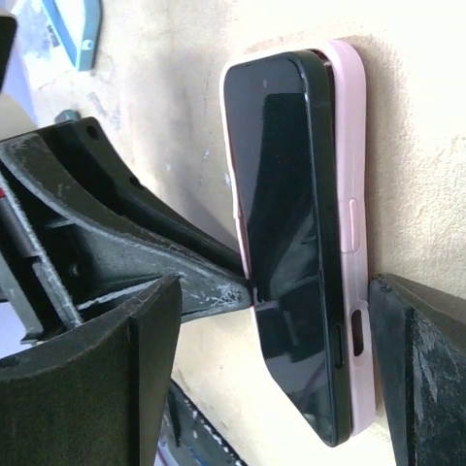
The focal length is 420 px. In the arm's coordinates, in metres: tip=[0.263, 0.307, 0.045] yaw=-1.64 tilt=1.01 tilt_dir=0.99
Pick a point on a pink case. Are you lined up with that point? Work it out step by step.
Pink case: at (341, 53)
Spot straight below the gripper: (295, 274)
Offset right in the image: about 0.006 m
Offset up in the image: about 0.074 m
Image right, in the arm's axes = (cos(yaw), sin(yaw)) = (cos(-1.64), sin(-1.64)) = (-0.069, -0.998)
Image up, in the arm's axes = (-sin(yaw), cos(yaw)) = (0.998, -0.069)
Move = offset right * image right + offset up * image up = 0.006 * (-0.069, -0.998) + 0.074 * (0.998, -0.069) = (0.073, -0.011) m
Target = tip + move = (0.263, 0.307) + (0.073, -0.011) = (0.336, 0.296) m
Distance to move = sqrt(0.073^2 + (-0.011)^2) = 0.074 m
Lined up (within 0.02 m)? 0.074 >= 0.02, so no
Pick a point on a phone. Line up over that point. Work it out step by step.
Phone: at (286, 160)
Spot straight below the gripper: (295, 274)
Offset right in the image: about -0.005 m
Offset up in the image: about 0.042 m
Image right, in the arm's axes = (cos(yaw), sin(yaw)) = (cos(-1.64), sin(-1.64)) = (-0.069, -0.998)
Image up, in the arm's axes = (-sin(yaw), cos(yaw)) = (0.998, -0.069)
Move = offset right * image right + offset up * image up = -0.005 * (-0.069, -0.998) + 0.042 * (0.998, -0.069) = (0.042, 0.002) m
Target = tip + move = (0.263, 0.307) + (0.042, 0.002) = (0.305, 0.309) m
Distance to move = sqrt(0.042^2 + 0.002^2) = 0.042 m
Lined up before the move (within 0.02 m)? 0.042 >= 0.02, so no
